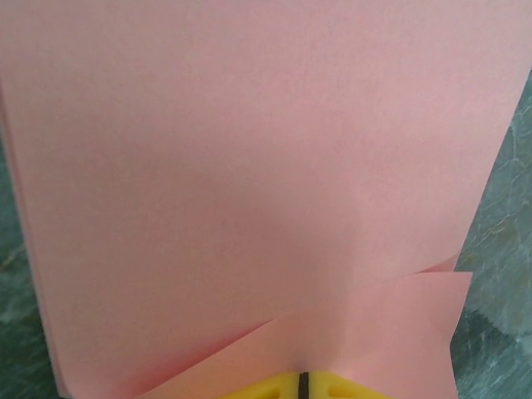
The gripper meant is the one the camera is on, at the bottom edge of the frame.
Q: Before grasping, in my camera's picture, do I need to go up or down to point straight at the paper at (232, 161)?
A: Up.
Q: Where is the paper at (232, 161) left-right relative to the gripper fingers, and how far? Roughly is fine.
A: 1cm left, more or less.
Q: depth from camera for the paper at (232, 161)
Roughly is fine.
A: The camera is 6cm from the paper at (232, 161).
